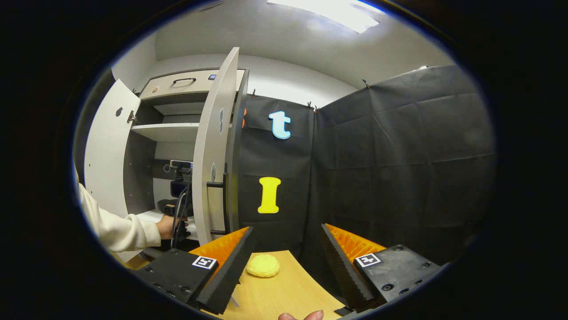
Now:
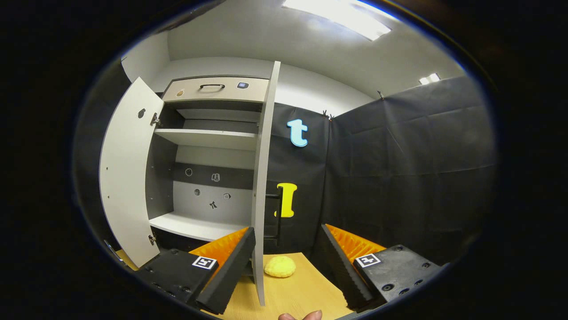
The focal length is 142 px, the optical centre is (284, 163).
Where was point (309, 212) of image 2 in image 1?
[296, 208]
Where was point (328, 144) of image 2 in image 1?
[313, 136]
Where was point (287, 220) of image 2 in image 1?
[271, 216]
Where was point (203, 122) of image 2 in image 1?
[180, 117]
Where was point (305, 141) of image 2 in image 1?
[288, 133]
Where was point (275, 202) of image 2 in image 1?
[258, 197]
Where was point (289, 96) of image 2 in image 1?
[271, 88]
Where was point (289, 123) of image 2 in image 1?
[271, 115]
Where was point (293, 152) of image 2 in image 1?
[276, 145]
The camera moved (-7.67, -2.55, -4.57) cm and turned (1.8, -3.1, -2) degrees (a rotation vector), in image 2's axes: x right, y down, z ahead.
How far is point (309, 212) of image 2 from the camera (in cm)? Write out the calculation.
Same point in image 1: (296, 208)
Lens distortion: too large to triangulate
Depth by eye ≈ 115.8 cm
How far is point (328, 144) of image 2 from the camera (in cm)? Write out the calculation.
Same point in image 1: (313, 136)
Lens distortion: small
Corrected for the turn = (313, 136) rotated by (-1.8, 3.1, 2) degrees = (322, 141)
Shift in x = 322 − 328 = -6 px, too small to triangulate
Depth by eye ≈ 131.5 cm
